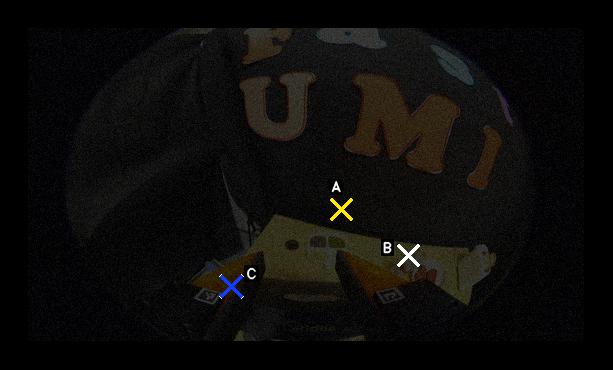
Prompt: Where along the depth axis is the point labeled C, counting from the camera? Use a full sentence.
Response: The camera sees the point labeled C at a depth of 2.8 inches.

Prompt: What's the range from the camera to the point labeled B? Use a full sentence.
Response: The image puts the point labeled B at a depth of 14.1 inches.

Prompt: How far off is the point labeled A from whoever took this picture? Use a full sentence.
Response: The point labeled A is at a depth of 24.6 inches.

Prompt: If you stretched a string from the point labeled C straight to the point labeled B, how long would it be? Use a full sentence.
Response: Going straight from the point labeled C to the point labeled B covers 19.4 inches.

